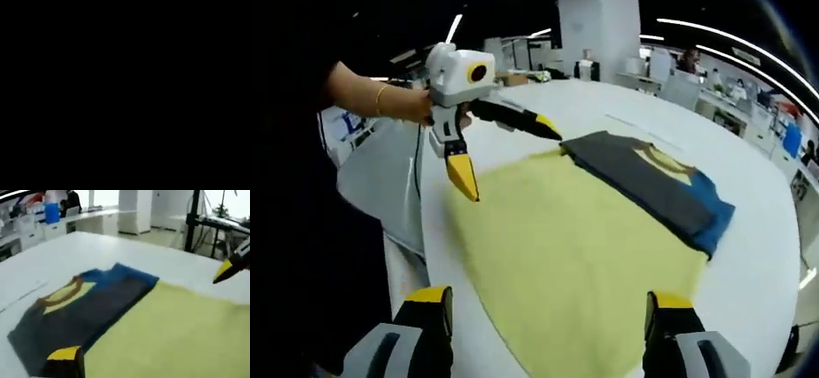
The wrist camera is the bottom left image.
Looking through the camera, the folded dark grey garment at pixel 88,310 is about 27.8 cm away.
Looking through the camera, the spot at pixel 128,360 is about 18.6 cm away.
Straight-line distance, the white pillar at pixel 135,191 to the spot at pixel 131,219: 86.5 cm.
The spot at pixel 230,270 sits 20.2 cm from the camera.
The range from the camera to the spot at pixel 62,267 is 47.8 cm.
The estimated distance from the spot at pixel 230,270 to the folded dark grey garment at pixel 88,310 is 26.7 cm.
